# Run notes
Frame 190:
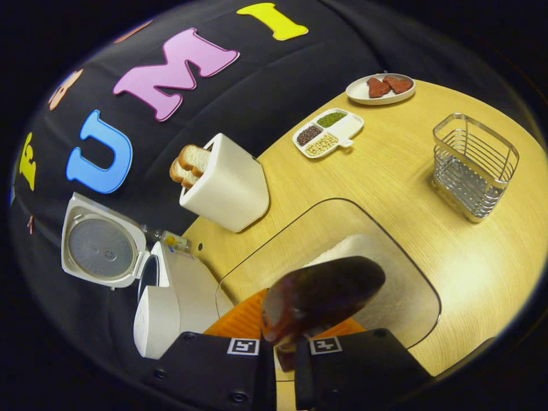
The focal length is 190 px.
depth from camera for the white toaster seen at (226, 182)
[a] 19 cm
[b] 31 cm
b
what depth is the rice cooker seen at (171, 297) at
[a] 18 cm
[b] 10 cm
a
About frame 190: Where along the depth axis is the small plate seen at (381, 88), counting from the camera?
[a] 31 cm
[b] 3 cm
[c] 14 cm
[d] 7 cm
a
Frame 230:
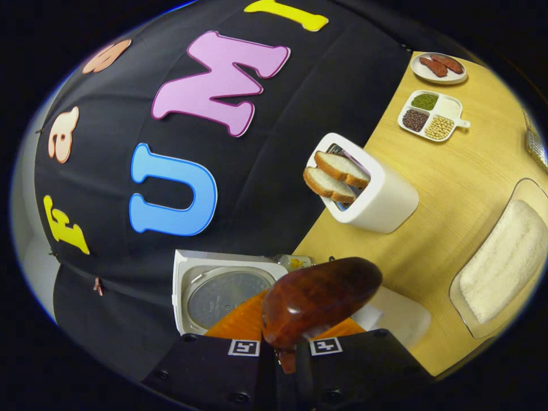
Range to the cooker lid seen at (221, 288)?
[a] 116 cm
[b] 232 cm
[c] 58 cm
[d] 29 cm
d
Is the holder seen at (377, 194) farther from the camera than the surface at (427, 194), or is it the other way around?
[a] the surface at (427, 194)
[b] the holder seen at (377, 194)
a
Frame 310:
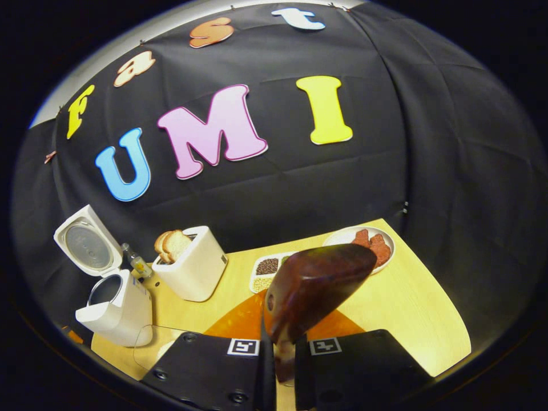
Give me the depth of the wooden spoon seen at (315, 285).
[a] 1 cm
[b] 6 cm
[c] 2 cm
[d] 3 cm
b
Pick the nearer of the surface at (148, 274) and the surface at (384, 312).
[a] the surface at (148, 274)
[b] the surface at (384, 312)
b
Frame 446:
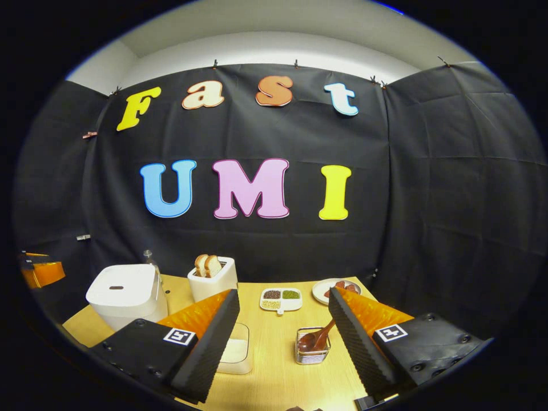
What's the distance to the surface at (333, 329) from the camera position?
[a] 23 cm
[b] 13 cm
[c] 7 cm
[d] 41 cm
d
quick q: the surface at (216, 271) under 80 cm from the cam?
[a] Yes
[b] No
a
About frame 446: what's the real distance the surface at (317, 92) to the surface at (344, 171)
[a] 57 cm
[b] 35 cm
a
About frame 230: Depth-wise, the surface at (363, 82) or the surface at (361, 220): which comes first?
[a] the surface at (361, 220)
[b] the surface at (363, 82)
a
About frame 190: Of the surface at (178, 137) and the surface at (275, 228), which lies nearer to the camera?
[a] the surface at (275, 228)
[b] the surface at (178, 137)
a
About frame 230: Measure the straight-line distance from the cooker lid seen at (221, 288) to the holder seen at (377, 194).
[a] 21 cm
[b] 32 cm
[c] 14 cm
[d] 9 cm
b
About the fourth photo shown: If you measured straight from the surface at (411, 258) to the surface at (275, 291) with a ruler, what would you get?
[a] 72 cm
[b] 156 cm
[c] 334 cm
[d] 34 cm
a
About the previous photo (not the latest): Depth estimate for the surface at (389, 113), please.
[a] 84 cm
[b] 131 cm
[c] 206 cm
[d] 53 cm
d
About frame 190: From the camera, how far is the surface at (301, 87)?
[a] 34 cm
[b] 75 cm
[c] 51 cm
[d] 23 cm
c
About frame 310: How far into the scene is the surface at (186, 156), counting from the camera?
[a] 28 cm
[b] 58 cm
b
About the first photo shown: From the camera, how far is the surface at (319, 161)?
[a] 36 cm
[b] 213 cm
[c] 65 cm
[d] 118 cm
a
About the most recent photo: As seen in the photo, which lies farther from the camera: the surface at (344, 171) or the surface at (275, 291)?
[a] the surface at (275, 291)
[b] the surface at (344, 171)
b
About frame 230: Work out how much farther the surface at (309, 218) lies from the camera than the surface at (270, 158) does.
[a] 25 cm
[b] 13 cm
b
